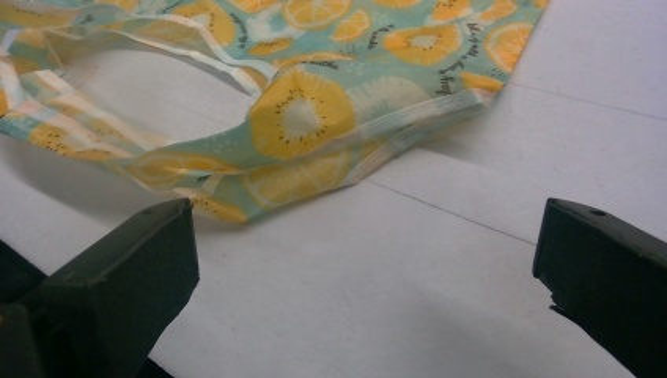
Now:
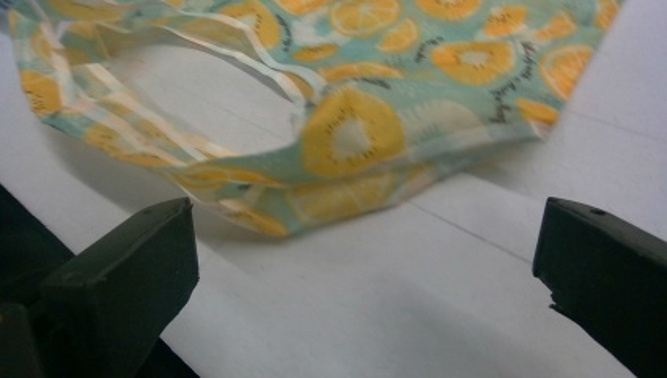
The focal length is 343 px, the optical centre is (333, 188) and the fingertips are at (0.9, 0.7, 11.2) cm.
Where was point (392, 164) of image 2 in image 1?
[346, 142]
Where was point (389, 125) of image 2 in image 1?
[339, 103]
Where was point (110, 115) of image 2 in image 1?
[59, 115]
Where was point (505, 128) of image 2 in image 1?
[451, 98]
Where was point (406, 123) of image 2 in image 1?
[356, 101]
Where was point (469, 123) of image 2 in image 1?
[417, 97]
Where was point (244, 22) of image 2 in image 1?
[198, 21]
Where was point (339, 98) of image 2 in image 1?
[287, 80]
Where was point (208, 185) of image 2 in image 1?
[167, 180]
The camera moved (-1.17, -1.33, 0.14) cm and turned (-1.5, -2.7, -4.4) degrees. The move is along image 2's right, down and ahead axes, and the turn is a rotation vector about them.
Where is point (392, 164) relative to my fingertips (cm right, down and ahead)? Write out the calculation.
Match in image 1: (346, 142)
Lens distortion: small
Corrected for the turn = (346, 142) rotated by (1.5, 2.7, 4.4) degrees = (366, 134)
Shift in y = 134 - 164 = -30 px
Pixels from centre = 134 - 188 = -54 px
Depth = (focal length · move down - pixels from centre · move ahead) / shift = (343 · (-1.33) - (-54) · 0.14) / (-30) = (-456.19 - (-7.56)) / (-30) = -448.63 / (-30) = 15.0 cm
Right of the camera = (x - centre x) · depth / focal length = (392 - 333) · 15.0 / 343 = 2.6 cm
Down from the camera = (y - centre y) · depth / focal length = (164 - 188) · 15.0 / 343 = -1.0 cm
From the fingertips = (right, down, depth) - fingertips = (2.6, -1.0, 15.0) - (0.9, 0.7, 11.2) = (1.7, -1.7, 3.8) cm
Would the fingertips close on that exact spot? no
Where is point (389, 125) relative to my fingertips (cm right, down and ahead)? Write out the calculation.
Match in image 1: (339, 103)
Lens distortion: small
Corrected for the turn = (339, 103) rotated by (1.5, 2.7, 4.4) degrees = (362, 95)
Shift in y = 95 - 125 = -30 px
Pixels from centre = 95 - 188 = -93 px
Depth = (focal length · move down - pixels from centre · move ahead) / shift = (343 · (-1.33) - (-93) · 0.14) / (-30) = (-456.19 - (-13.02)) / (-30) = -443.17 / (-30) = 14.8 cm
Right of the camera = (x - centre x) · depth / focal length = (389 - 333) · 14.8 / 343 = 2.4 cm
Down from the camera = (y - centre y) · depth / focal length = (125 - 188) · 14.8 / 343 = -2.7 cm
From the fingertips = (right, down, depth) - fingertips = (2.4, -2.7, 14.8) - (0.9, 0.7, 11.2) = (1.5, -3.4, 3.6) cm
Would the fingertips close on that exact spot? no
